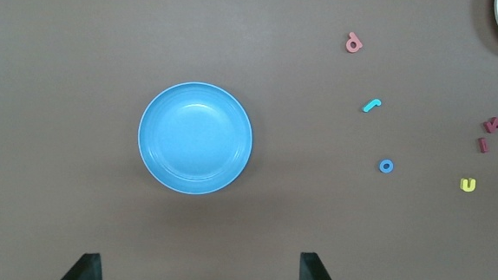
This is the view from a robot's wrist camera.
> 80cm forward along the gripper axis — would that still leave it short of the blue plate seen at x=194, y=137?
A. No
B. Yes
A
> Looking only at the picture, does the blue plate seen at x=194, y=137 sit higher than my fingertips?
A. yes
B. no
A
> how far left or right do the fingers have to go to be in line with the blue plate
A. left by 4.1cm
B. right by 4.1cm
A
